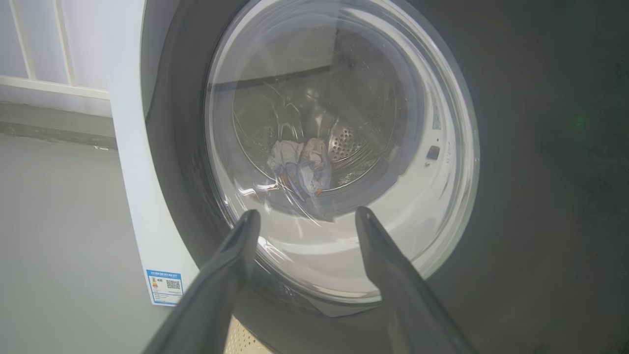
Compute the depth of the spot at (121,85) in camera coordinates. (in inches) 12.2
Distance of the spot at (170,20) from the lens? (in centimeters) 25.4
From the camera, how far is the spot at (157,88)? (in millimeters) 287
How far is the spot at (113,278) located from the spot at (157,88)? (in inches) 22.2
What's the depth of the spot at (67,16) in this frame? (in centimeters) 84.7
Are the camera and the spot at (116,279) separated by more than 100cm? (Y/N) N.
